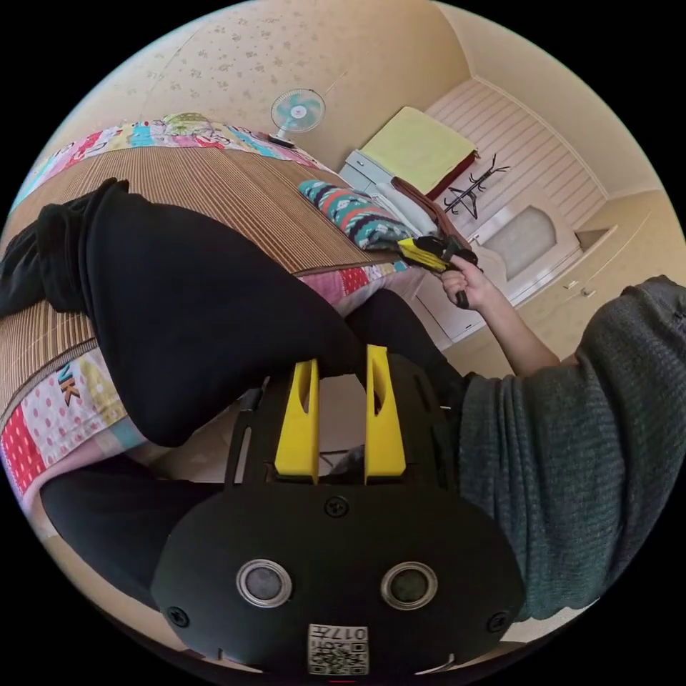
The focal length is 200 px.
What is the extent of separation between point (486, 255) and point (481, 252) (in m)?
0.063

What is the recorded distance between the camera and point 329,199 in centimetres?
62.5

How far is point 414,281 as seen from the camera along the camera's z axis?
109.1 cm

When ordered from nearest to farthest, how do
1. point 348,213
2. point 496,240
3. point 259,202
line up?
point 259,202 → point 348,213 → point 496,240

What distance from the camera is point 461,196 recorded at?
1657 mm

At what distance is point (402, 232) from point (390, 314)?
35.5 cm

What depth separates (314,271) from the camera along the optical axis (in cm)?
43.9

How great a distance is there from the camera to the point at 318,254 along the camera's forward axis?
48.0 cm

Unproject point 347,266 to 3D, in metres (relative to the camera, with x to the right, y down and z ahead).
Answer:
(0.001, -0.238, 0.543)

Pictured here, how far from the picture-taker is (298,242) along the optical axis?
0.454 metres

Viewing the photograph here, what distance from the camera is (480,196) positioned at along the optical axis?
1611 millimetres

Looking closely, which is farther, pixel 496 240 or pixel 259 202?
pixel 496 240

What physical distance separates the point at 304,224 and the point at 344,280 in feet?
0.729

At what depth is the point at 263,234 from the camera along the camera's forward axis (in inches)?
15.32

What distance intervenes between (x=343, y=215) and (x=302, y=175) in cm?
47.6

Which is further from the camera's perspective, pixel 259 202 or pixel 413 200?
pixel 413 200

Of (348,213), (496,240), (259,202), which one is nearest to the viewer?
(259,202)

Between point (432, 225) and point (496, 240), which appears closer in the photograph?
point (432, 225)

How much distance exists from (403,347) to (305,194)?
2.245 feet

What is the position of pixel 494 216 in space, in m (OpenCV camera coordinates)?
(1.700, -1.562, 1.644)

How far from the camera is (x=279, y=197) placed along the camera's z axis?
20.59 inches

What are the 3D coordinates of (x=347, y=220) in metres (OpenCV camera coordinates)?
(0.001, -0.457, 0.621)

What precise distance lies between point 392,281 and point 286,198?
0.505 m
